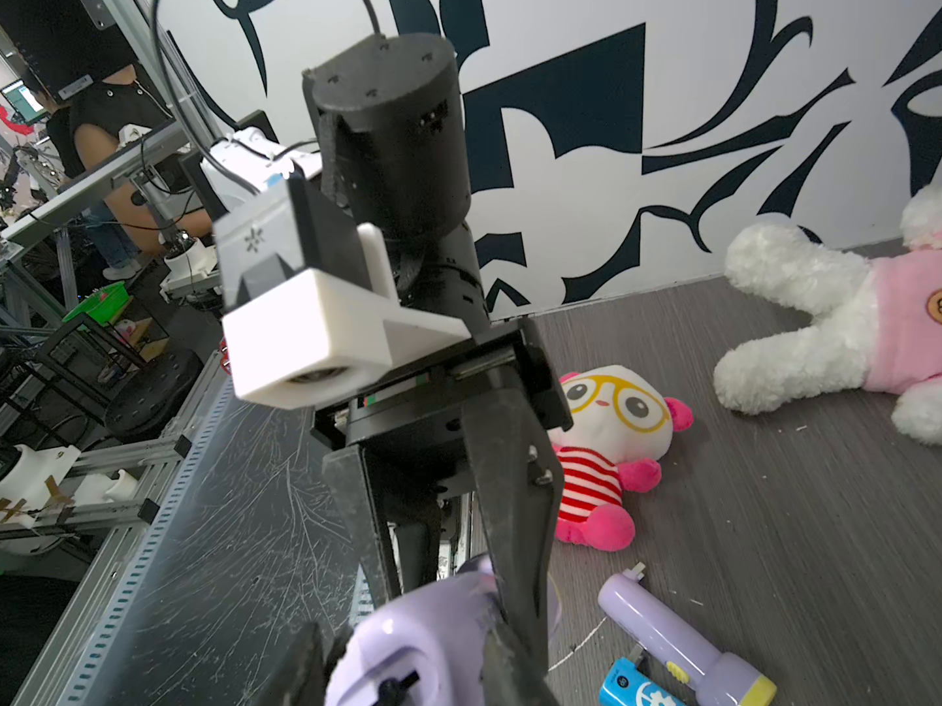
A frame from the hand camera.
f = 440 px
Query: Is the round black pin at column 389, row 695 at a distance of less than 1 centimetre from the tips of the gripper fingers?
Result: No.
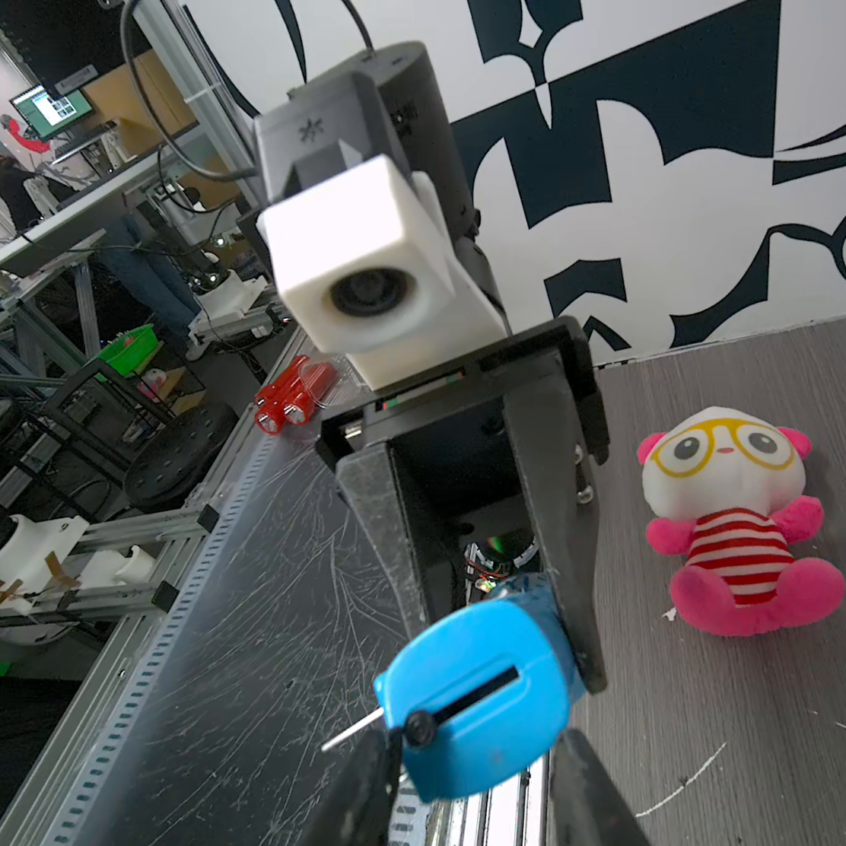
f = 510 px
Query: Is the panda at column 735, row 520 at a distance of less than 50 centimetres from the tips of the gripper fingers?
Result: Yes.
